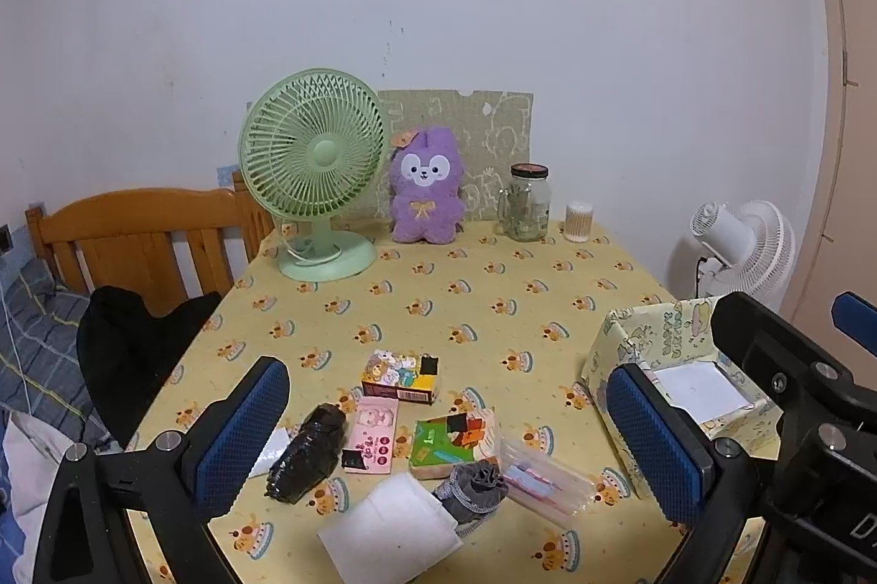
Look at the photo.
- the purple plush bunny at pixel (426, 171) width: 0.124 m
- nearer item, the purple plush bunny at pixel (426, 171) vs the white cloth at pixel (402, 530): the white cloth
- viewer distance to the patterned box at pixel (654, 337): 0.349 m
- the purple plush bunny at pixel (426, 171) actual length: 0.223 m
